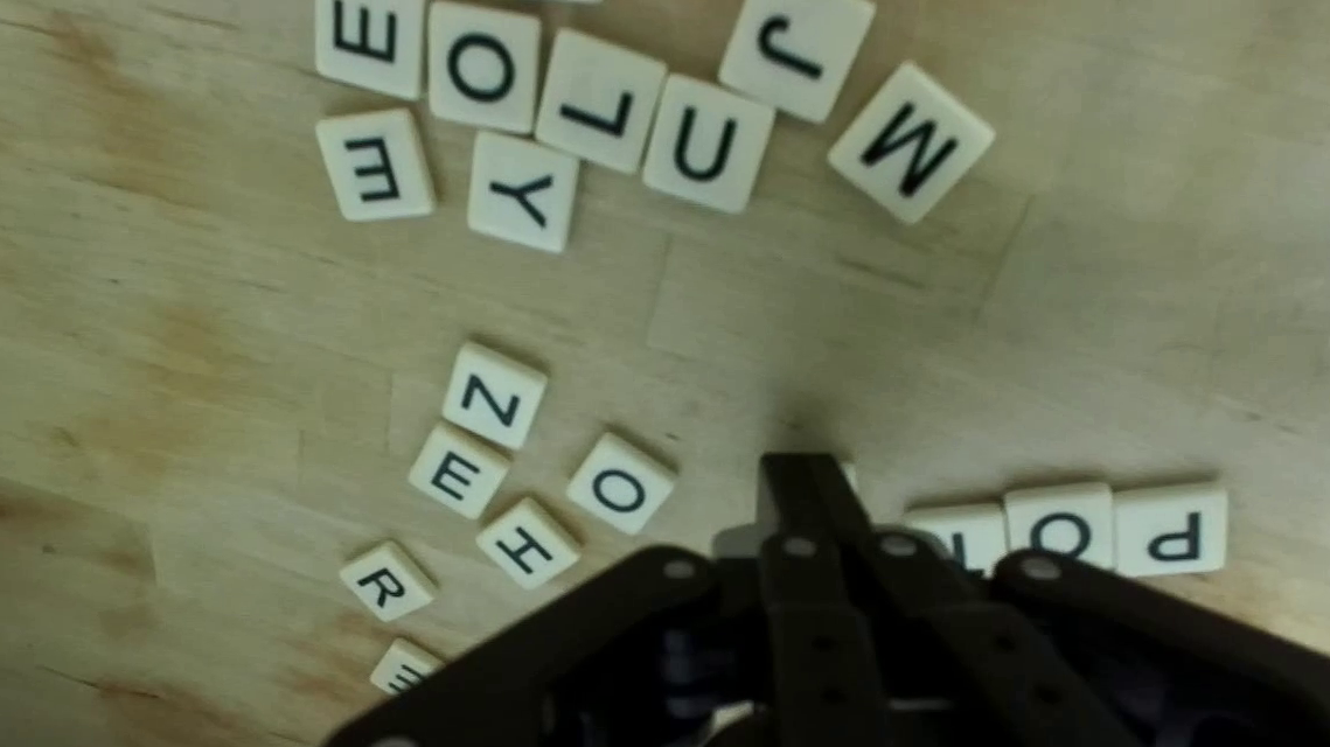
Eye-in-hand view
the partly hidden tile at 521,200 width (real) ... 2 centimeters
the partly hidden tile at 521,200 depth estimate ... 15 centimeters
